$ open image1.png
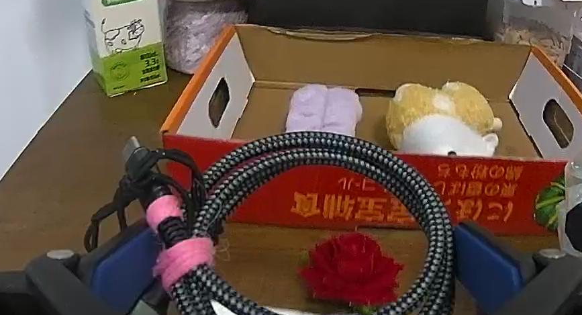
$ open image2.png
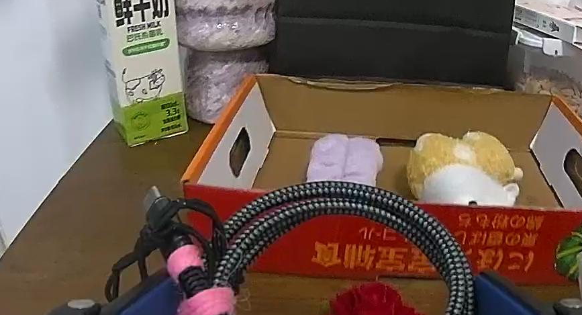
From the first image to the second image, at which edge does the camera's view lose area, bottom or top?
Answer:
Bottom
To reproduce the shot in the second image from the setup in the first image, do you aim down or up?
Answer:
Up
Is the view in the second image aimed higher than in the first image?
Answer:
Yes
